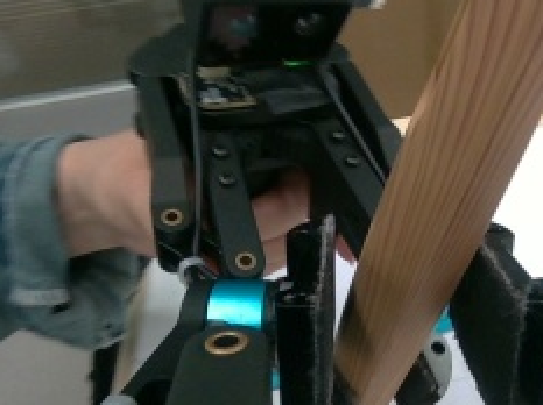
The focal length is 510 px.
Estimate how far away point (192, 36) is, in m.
0.15
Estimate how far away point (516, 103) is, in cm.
6.9
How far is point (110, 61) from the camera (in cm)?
240.4
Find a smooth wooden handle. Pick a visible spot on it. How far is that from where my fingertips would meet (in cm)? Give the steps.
Where the fingertips would meet: at (383, 270), depth ≈ 11.2 cm
Smooth wooden handle: at (530, 1), depth ≈ 6.2 cm
Forward = object depth - fingertip depth = 6.2 - 11.2 = -5.0 cm
Right of the fingertips ≈ 1.4 cm
Down from the fingertips ≈ -3.6 cm
Total distance = sqrt(forward^2 + right^2 + down^2) = sqrt((-5.0)^2 + 1.4^2 + (-3.6)^2) = 6.3 cm
